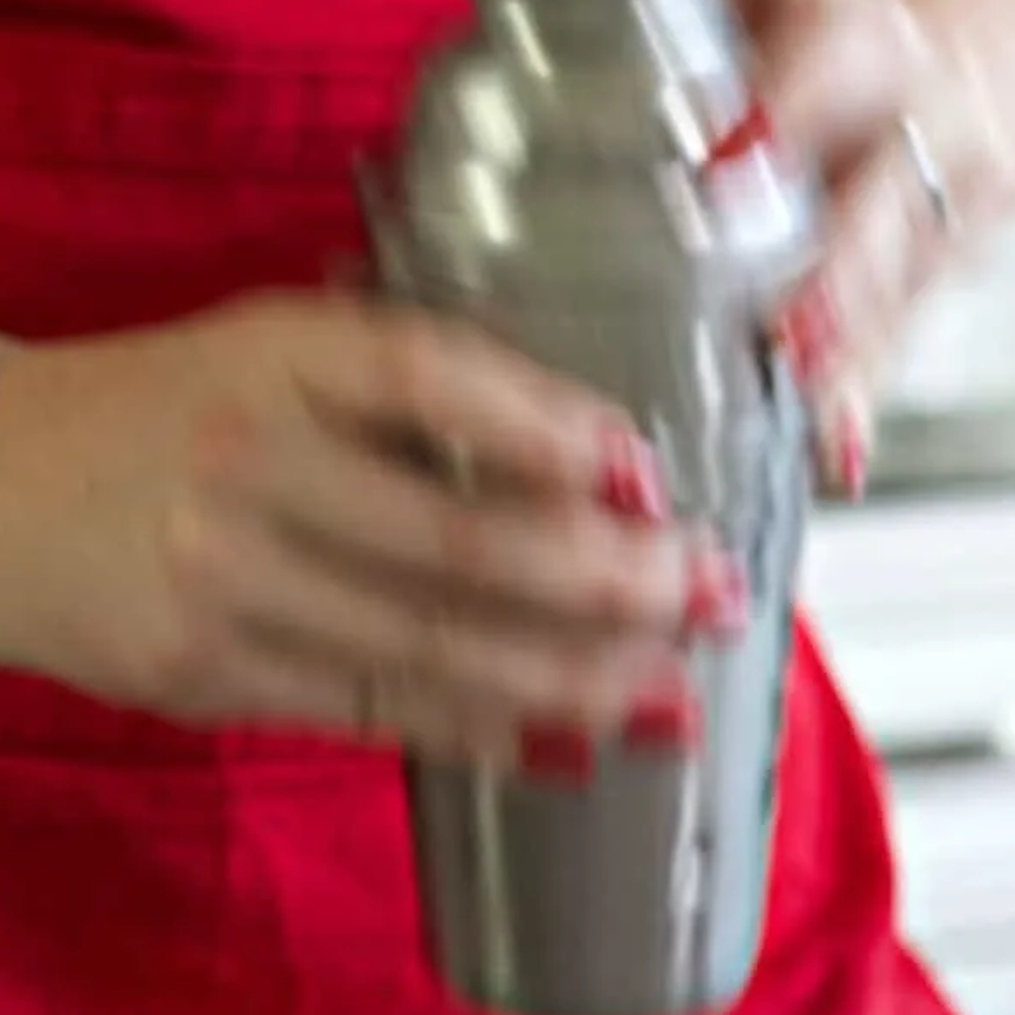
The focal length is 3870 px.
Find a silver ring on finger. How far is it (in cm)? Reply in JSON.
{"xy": [929, 175], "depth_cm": 72.1}
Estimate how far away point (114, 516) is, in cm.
63.9
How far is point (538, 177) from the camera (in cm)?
61.0
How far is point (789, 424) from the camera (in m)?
0.650
